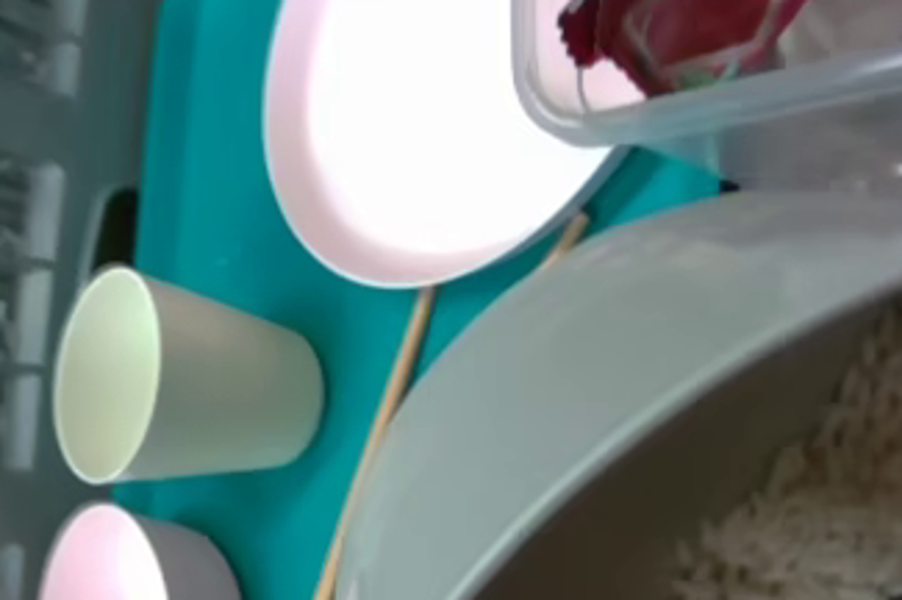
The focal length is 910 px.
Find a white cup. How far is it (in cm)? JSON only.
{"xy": [190, 381], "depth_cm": 30.5}
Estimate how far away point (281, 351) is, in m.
0.344
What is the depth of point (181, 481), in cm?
42.9
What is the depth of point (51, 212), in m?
0.443
